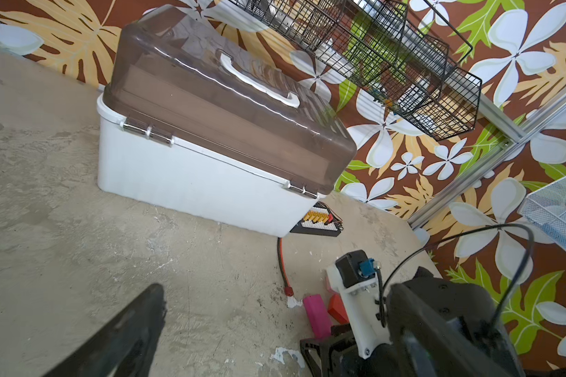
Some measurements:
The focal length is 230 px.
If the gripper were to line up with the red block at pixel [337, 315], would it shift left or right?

Right, judging by the image.

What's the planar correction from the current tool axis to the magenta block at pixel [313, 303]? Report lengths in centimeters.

Shift 6.2 centimeters to the right and 25.7 centimeters down.

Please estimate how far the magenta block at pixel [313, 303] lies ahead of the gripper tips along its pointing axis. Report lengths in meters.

About 0.175 meters, forward only.

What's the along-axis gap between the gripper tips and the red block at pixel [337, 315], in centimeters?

17.6 centimeters more.

